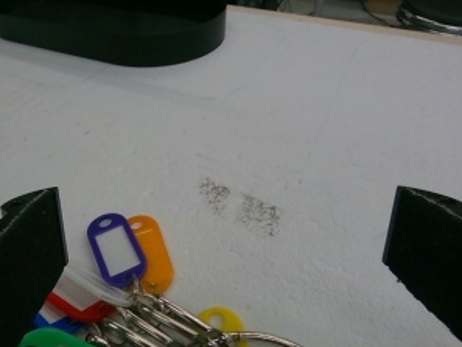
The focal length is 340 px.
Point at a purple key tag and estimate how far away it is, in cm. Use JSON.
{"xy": [114, 243], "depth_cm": 16.9}
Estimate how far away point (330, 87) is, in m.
0.27
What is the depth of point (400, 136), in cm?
22.4
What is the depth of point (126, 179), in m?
0.21
